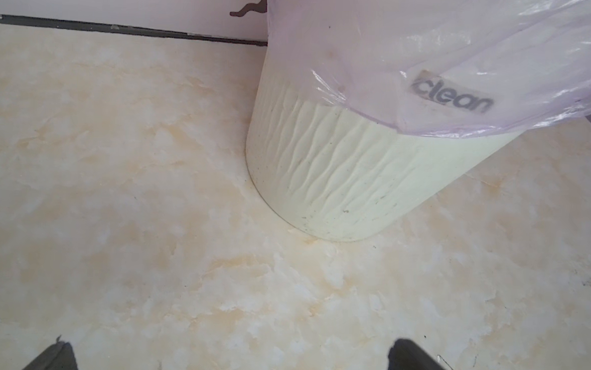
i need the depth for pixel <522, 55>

20.2 centimeters

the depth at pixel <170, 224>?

35.9 centimeters

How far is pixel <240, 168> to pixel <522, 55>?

29.9 centimeters

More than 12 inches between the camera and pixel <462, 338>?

Yes

